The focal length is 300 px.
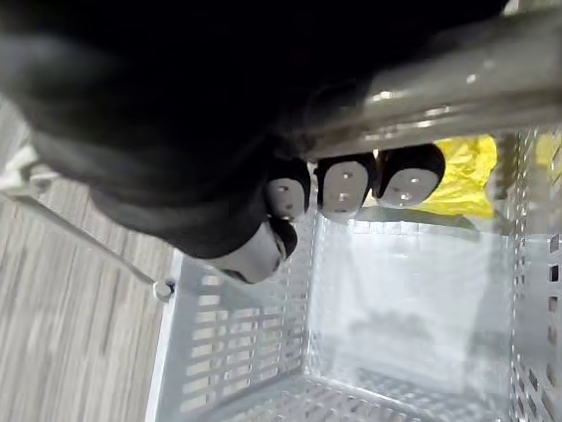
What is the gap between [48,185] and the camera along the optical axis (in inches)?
5.89

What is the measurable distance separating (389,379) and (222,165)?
12.83 inches

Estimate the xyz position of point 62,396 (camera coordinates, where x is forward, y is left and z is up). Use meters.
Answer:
(0.732, 0.555, -0.471)

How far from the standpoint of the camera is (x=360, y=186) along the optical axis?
91mm

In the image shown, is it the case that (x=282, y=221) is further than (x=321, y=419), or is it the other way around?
(x=321, y=419)

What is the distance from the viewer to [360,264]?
33.5 centimetres

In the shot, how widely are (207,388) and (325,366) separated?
0.14 m

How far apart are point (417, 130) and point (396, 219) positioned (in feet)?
0.90

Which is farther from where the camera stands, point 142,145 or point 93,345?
point 93,345

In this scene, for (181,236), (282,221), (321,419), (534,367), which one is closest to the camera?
(181,236)

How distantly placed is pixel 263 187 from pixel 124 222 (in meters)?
0.04

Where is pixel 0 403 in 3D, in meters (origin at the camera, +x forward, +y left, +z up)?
(0.786, 0.778, -0.533)

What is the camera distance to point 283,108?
6.4 centimetres

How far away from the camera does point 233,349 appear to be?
0.881ft

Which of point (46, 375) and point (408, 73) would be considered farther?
point (46, 375)

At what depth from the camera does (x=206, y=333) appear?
251 millimetres

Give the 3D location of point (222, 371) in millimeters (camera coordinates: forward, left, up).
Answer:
(258, 52, -143)

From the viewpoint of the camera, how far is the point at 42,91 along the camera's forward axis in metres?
0.04

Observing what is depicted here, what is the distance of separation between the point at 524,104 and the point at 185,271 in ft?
0.75

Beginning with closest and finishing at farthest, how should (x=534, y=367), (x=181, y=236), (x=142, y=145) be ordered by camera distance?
(x=142, y=145), (x=181, y=236), (x=534, y=367)

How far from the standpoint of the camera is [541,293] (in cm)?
16.1

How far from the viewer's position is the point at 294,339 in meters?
0.33

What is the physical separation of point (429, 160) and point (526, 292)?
0.18 metres
